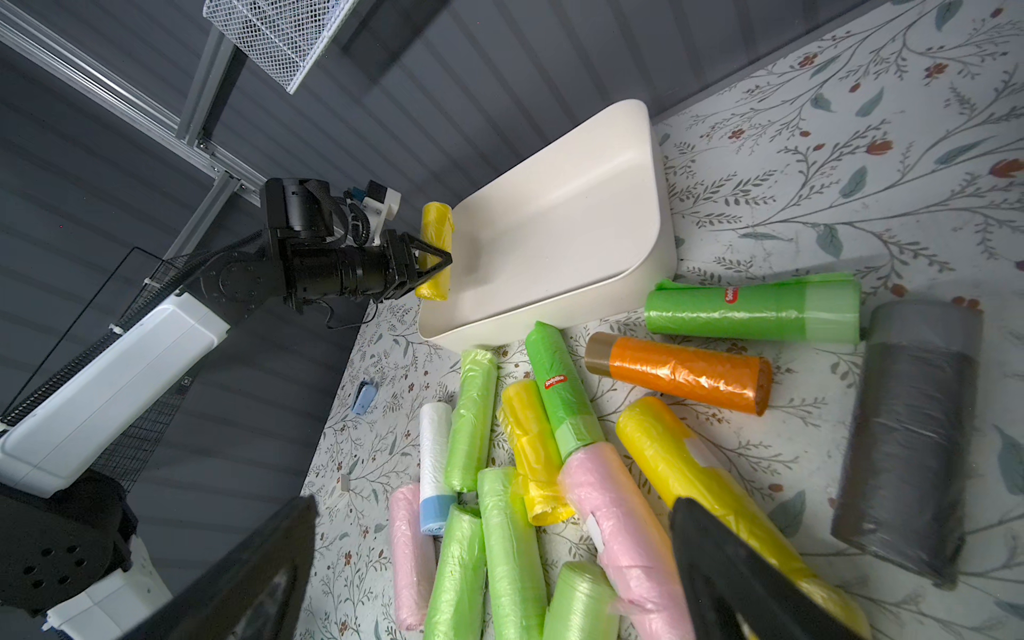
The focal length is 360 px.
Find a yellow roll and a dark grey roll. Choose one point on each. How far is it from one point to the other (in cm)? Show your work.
Yellow roll: pixel (520, 414), depth ≈ 37.7 cm
Dark grey roll: pixel (897, 518), depth ≈ 19.3 cm
Offset in the image plane ≈ 19.1 cm
Depth offset = 37.7 − 19.3 = 18.4 cm
Straight-line distance = √(offset in the image plane² + depth offset²) = √(19.1² + 18.4²) = 26.5 cm
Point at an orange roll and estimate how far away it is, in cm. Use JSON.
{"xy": [727, 381], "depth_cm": 27.2}
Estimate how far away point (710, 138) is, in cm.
43.2
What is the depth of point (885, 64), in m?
0.337
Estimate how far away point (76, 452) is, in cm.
29.1
